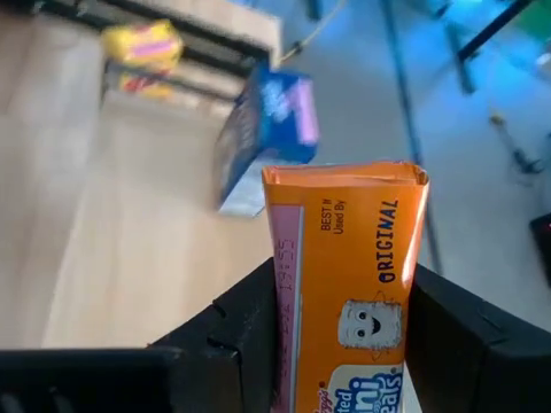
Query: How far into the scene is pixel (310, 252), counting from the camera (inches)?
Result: Pixel (310, 252) sits about 3.2 inches away.
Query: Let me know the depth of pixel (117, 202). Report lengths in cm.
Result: 31.3 centimeters from the camera.
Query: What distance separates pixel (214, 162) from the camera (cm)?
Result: It's about 35.9 centimeters away.
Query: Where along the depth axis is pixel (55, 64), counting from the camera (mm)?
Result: It's 502 millimeters away.
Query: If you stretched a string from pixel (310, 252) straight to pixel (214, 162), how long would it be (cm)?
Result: The distance is about 29.0 centimeters.
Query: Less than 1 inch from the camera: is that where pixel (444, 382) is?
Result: no
